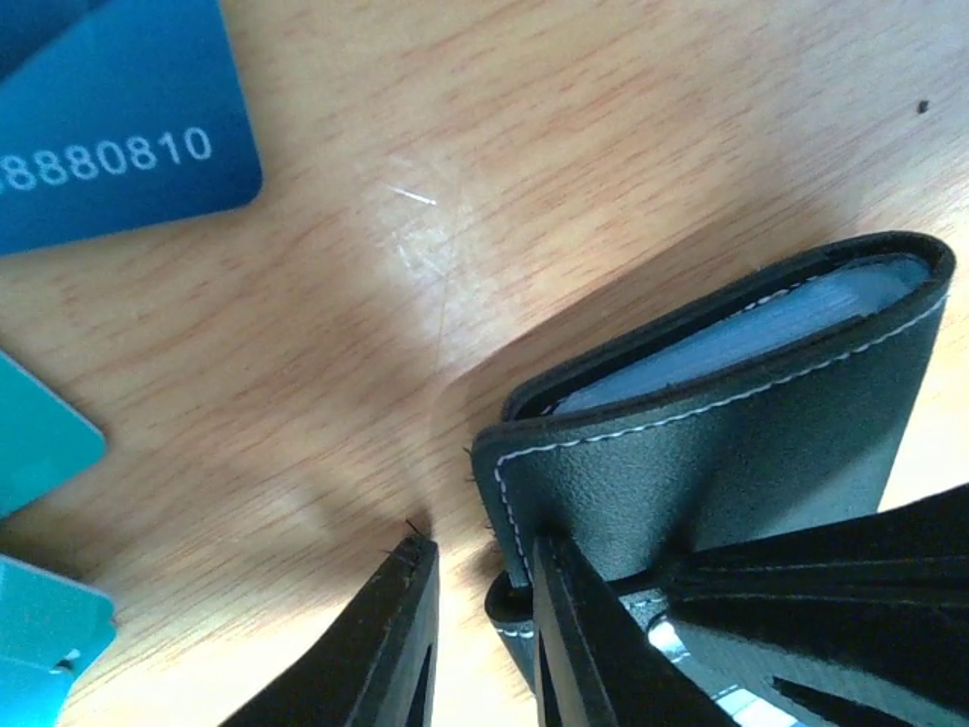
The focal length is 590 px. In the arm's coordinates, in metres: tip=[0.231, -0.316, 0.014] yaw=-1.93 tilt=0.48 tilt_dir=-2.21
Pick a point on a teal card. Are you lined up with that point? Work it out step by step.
Teal card: at (49, 443)
Spot straight below the gripper: (468, 542)
Offset right in the image ~ -0.047 m
Offset up in the image ~ 0.040 m
Image right, in the arm's axes = (cos(yaw), sin(yaw)) = (cos(-1.93), sin(-1.93)) = (-0.352, -0.936)
Image up, in the arm's axes = (-sin(yaw), cos(yaw)) = (0.936, -0.352)
Move = offset right * image right + offset up * image up = -0.047 * (-0.352, -0.936) + 0.040 * (0.936, -0.352) = (0.054, 0.030) m
Goal = tip + move = (0.231, -0.316) + (0.054, 0.030) = (0.285, -0.286) m
Length of the move = sqrt(0.054**2 + 0.030**2) = 0.062 m
Lined up (within 0.02 m)? 0.062 >= 0.02, so no
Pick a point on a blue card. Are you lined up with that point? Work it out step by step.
Blue card: at (126, 132)
Spot straight below the gripper: (468, 542)
Offset right in the image ~ -0.031 m
Offset up in the image ~ 0.069 m
Image right, in the arm's axes = (cos(yaw), sin(yaw)) = (cos(-1.93), sin(-1.93)) = (-0.352, -0.936)
Image up, in the arm's axes = (-sin(yaw), cos(yaw)) = (0.936, -0.352)
Move = offset right * image right + offset up * image up = -0.031 * (-0.352, -0.936) + 0.069 * (0.936, -0.352) = (0.075, 0.005) m
Goal = tip + move = (0.231, -0.316) + (0.075, 0.005) = (0.306, -0.311) m
Length of the move = sqrt(0.075**2 + 0.005**2) = 0.075 m
Lined up (within 0.02 m)? 0.075 >= 0.02, so no
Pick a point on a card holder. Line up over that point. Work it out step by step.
Card holder: at (745, 417)
Spot straight below the gripper: (468, 542)
Offset right in the image ~ 0.034 m
Offset up in the image ~ 0.029 m
Image right, in the arm's axes = (cos(yaw), sin(yaw)) = (cos(-1.93), sin(-1.93)) = (-0.352, -0.936)
Image up, in the arm's axes = (-sin(yaw), cos(yaw)) = (0.936, -0.352)
Move = offset right * image right + offset up * image up = 0.034 * (-0.352, -0.936) + 0.029 * (0.936, -0.352) = (0.015, -0.042) m
Goal = tip + move = (0.231, -0.316) + (0.015, -0.042) = (0.246, -0.358) m
Length of the move = sqrt(0.015**2 + (-0.042)**2) = 0.045 m
Already lined up (within 0.02 m)? 0.045 >= 0.02, so no
